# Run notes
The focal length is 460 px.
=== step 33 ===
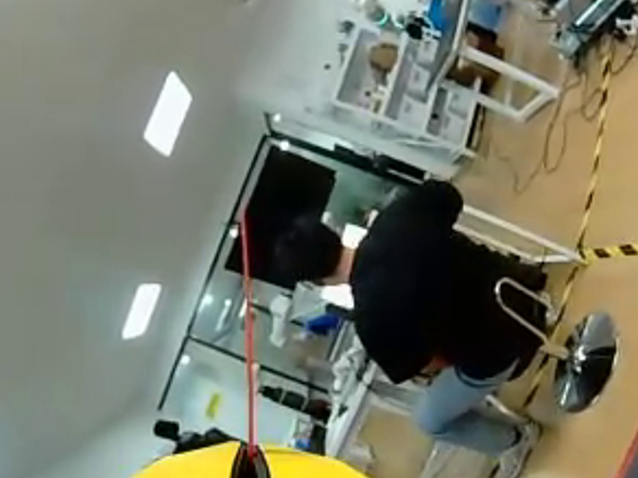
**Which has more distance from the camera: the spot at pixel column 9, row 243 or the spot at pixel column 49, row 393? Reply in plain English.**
The spot at pixel column 49, row 393 sits farther back.

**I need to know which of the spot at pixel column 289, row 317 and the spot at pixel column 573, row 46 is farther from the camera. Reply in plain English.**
The spot at pixel column 289, row 317 is deeper.

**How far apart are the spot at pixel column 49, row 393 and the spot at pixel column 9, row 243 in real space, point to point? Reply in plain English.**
Roughly 161 cm.

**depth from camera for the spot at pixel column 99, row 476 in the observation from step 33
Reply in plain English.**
Depth: 356 cm.

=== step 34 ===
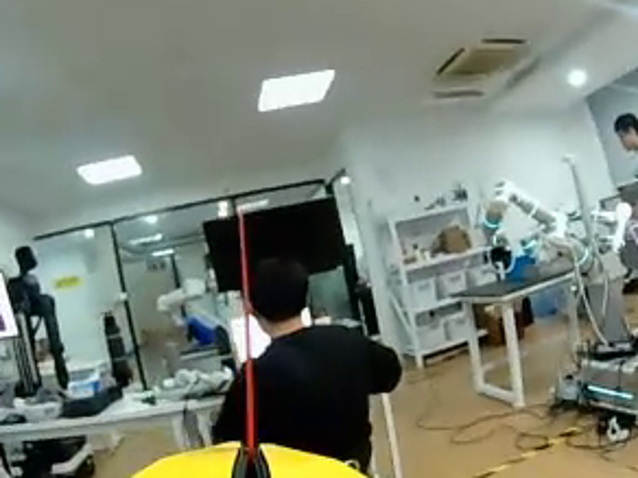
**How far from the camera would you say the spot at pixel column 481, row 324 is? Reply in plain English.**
Roughly 437 cm from the viewpoint.

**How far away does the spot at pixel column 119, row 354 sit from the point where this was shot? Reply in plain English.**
Around 453 cm.

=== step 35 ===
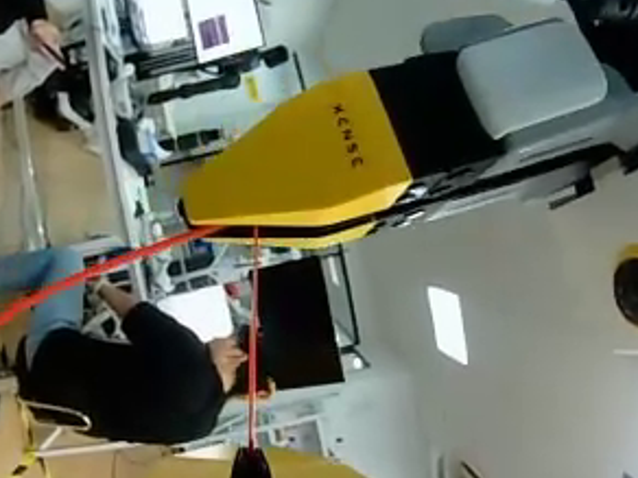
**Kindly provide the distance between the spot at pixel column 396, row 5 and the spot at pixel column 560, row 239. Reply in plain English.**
I get 220 cm.

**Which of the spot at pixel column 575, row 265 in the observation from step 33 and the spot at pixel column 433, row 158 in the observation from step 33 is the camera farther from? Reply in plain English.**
the spot at pixel column 433, row 158 in the observation from step 33

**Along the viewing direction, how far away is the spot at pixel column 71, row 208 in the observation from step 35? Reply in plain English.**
291 cm, roughly.

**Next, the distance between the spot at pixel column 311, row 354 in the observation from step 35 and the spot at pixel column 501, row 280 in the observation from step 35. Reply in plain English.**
Somewhere around 139 cm.

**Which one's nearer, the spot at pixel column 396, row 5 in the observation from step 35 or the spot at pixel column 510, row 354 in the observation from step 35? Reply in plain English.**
The spot at pixel column 510, row 354 in the observation from step 35 is the nearer one.

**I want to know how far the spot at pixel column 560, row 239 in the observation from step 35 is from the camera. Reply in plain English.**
Depth: 208 cm.

